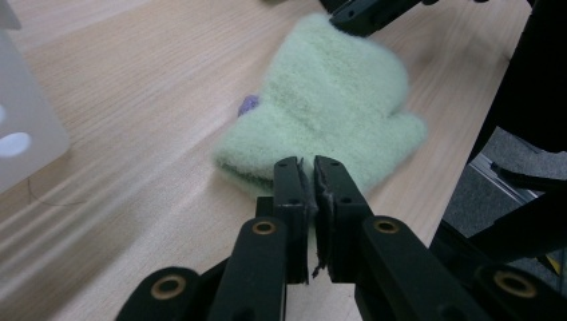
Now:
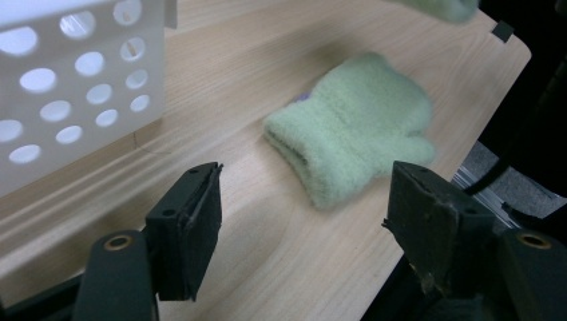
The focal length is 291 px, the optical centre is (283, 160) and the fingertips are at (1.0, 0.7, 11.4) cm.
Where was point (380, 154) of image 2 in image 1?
[367, 161]
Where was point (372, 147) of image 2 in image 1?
[355, 156]
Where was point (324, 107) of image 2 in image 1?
[284, 115]
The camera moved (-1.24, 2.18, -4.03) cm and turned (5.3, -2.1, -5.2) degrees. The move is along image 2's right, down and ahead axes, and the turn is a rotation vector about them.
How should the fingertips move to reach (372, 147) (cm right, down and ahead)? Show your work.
Same point in image 1: (355, 156)
Lens distortion: small
Without the rotation = (355, 156) rotated by (-5.3, 2.1, 5.2) degrees = (366, 190)
Parallax in y = 190 − 147 = 43 px
Pixels from centre = 190 − 160 = 30 px
Depth = (focal length × move down − pixels from centre × move ahead) ÷ parallax = (291 × 2.18 − 30 × (-4.03)) ÷ 43 = (634.38 − (-120.9)) ÷ 43 = 755.28 ÷ 43 = 17.6 cm
Right of the camera = (x − centre x) × depth ÷ focal length = (372 − 283) × 17.6 ÷ 291 = 5.4 cm
Down from the camera = (y − centre y) × depth ÷ focal length = (147 − 160) × 17.6 ÷ 291 = -0.8 cm
Offset = (right, down, depth) − fingertips = (5.4, -0.8, 17.6) − (1.0, 0.7, 11.4) = (4.4, -1.5, 6.2) cm
Between the fingers? no
